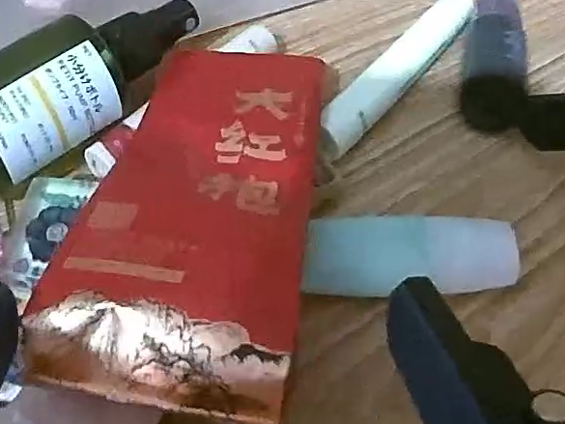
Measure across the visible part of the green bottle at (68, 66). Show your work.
Real size ~ 3.8 cm
Opposite edges: (44, 26), (105, 126)
Size in the image = sqrt((105 - 44)**2 + (126 - 26)**2) = 117 px
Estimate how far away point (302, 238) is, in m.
0.14
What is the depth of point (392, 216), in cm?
16.0
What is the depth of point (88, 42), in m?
0.18
